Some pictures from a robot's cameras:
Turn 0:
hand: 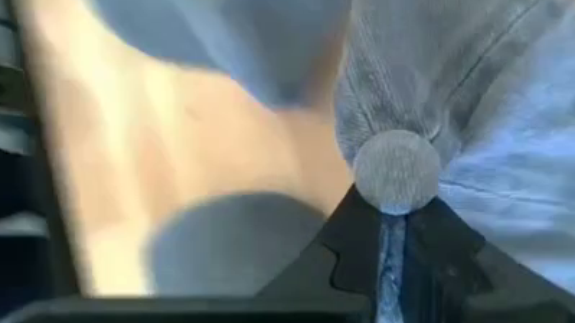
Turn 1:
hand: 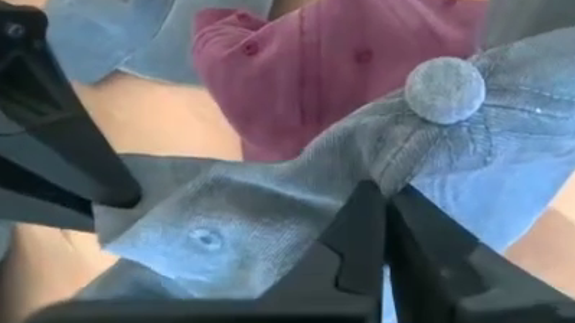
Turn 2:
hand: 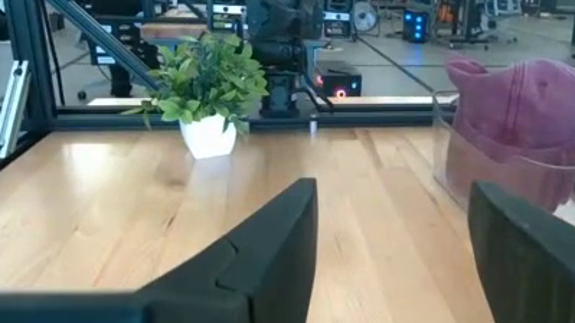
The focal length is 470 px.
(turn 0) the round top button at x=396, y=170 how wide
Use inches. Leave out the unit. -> 0.7
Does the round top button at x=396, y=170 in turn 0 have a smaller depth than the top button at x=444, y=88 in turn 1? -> Yes.
